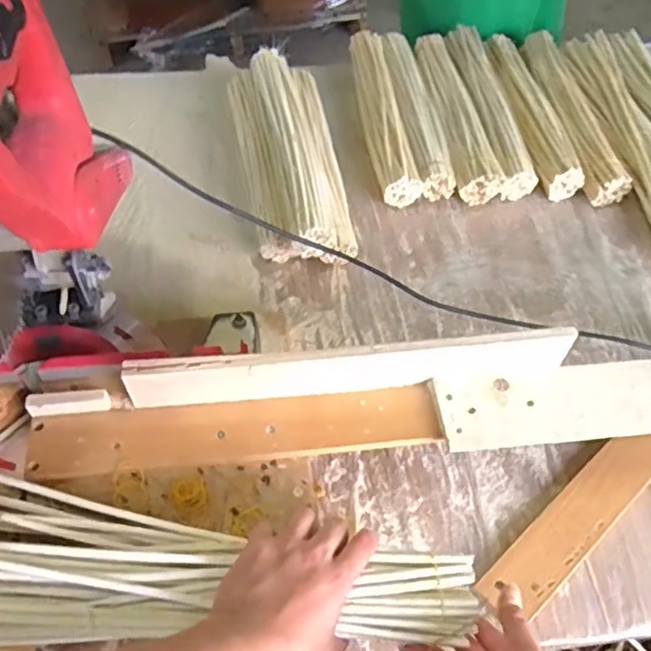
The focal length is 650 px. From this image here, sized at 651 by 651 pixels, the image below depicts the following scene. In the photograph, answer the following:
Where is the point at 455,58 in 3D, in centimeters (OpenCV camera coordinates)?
(22.8, -46.6, 112.9)

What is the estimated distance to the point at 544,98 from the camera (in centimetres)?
106.7

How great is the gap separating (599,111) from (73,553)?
38.98 inches

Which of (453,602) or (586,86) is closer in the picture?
(453,602)

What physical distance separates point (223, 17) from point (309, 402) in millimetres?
2072

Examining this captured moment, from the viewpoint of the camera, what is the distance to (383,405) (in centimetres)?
63.3

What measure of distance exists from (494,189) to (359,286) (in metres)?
0.262

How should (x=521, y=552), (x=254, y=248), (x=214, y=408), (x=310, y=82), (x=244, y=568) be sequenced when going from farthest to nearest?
(x=310, y=82)
(x=254, y=248)
(x=521, y=552)
(x=214, y=408)
(x=244, y=568)

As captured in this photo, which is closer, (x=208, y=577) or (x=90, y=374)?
(x=208, y=577)

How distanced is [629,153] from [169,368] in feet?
2.664

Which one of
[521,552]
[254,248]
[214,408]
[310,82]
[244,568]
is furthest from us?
[310,82]

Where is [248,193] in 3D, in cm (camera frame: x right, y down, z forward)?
(-11.1, -19.0, 93.0)

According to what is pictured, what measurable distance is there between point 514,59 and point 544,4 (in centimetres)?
19.4

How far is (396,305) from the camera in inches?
34.13

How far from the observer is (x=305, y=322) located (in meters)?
0.856

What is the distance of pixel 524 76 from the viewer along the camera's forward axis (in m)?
1.102

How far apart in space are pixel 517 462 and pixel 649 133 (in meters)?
0.615

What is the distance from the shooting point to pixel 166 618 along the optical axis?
479 mm

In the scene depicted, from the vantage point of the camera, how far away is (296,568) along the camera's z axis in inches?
18.71

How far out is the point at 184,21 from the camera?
88.50 inches

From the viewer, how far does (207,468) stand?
23.71 inches

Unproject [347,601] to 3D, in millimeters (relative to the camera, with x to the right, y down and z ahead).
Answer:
(17, 213, 499)
